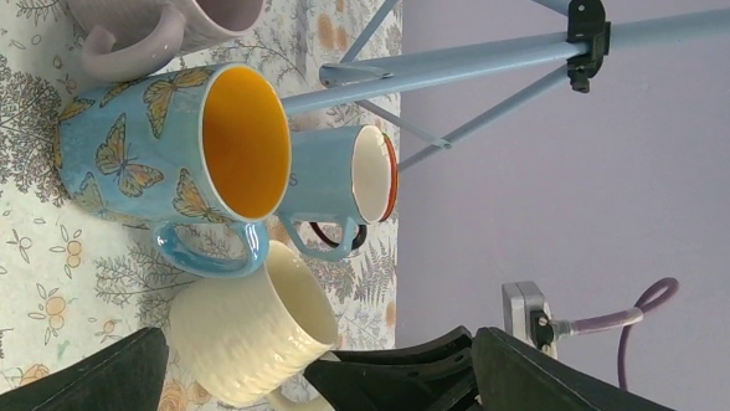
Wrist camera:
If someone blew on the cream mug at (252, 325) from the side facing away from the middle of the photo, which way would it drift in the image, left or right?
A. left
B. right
B.
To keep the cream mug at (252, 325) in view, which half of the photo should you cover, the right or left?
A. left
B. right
B.
